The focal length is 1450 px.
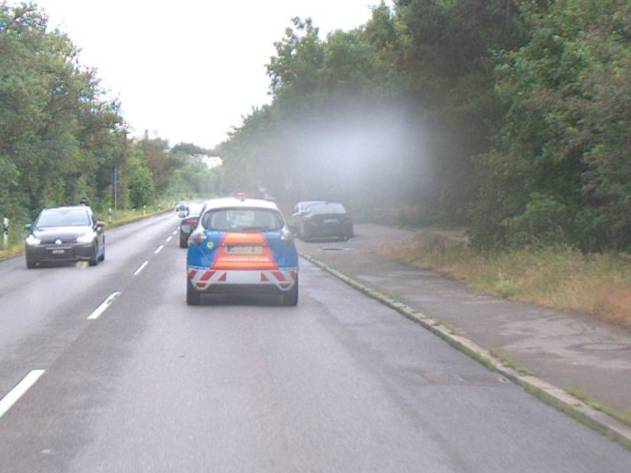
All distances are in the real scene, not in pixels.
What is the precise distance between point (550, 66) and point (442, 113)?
2.91 m

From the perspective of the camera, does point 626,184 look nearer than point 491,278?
Yes

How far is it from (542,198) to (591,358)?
42.8 ft

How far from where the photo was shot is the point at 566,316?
18.3 metres

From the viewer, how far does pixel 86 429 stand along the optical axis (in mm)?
9674

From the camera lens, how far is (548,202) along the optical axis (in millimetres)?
25699

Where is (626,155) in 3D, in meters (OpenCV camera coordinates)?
(4.52, -1.14, 21.41)

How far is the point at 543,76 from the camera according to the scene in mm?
26570

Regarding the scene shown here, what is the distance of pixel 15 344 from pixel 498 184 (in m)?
17.2

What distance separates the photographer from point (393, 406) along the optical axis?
1130 cm

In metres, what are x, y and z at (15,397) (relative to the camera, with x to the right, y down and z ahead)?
(-2.34, 1.20, 11.28)

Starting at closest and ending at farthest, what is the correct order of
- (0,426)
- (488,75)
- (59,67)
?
(0,426), (488,75), (59,67)

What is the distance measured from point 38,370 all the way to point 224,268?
786cm

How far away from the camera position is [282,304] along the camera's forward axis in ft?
71.6

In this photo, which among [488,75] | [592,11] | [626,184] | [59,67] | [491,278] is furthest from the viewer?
[59,67]

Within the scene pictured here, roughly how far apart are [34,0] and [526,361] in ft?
143

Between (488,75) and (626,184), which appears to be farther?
(488,75)

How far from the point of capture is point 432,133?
2910 centimetres

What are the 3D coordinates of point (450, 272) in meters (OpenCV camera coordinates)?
(2.75, 0.71, 29.82)

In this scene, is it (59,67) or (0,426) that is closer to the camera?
(0,426)

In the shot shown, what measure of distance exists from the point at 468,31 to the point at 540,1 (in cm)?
171

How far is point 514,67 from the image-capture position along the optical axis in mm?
26710

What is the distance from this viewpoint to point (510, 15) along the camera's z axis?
30795 mm
